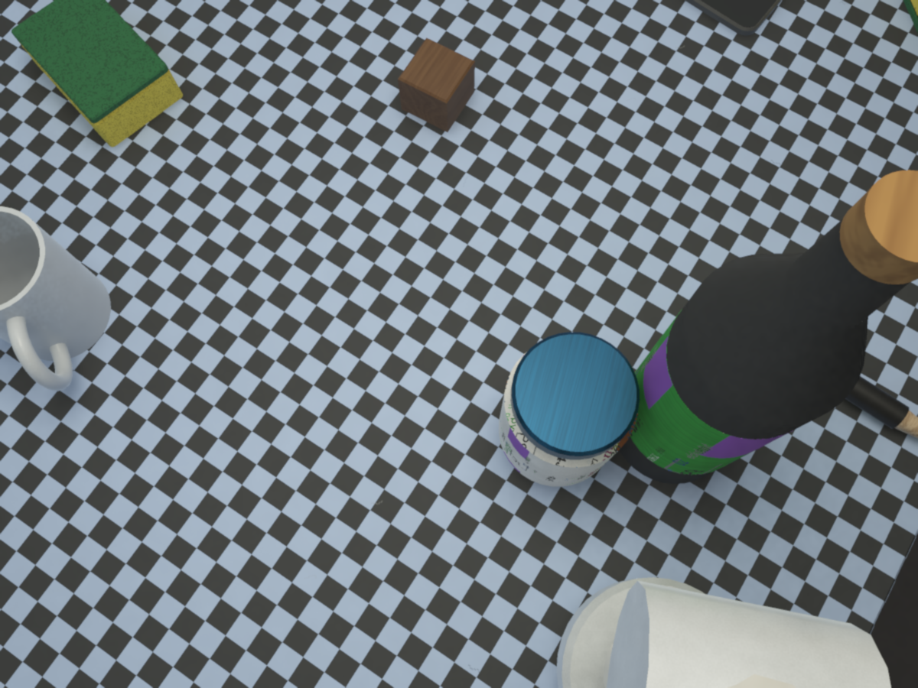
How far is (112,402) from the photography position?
1.761 ft

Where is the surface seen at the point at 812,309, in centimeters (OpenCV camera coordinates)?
(12.4, -1.2, 28.9)

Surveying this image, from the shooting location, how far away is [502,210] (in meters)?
0.576

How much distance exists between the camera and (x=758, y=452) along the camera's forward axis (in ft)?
1.722

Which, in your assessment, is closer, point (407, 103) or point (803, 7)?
point (407, 103)

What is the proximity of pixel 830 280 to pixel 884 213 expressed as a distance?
0.110ft

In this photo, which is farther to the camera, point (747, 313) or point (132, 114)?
point (132, 114)

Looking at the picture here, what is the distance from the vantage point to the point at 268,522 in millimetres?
514

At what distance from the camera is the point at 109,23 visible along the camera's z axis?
22.79 inches

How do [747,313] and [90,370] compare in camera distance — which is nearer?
[747,313]

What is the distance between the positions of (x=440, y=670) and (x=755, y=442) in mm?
233

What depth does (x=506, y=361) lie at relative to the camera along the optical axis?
1.784 feet

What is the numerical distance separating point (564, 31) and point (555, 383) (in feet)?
1.041

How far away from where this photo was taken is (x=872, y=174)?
1.912 feet

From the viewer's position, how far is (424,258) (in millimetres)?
566

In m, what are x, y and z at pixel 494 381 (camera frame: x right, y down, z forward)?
(0.023, 0.025, 0.540)

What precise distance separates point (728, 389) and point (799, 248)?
10.69 inches
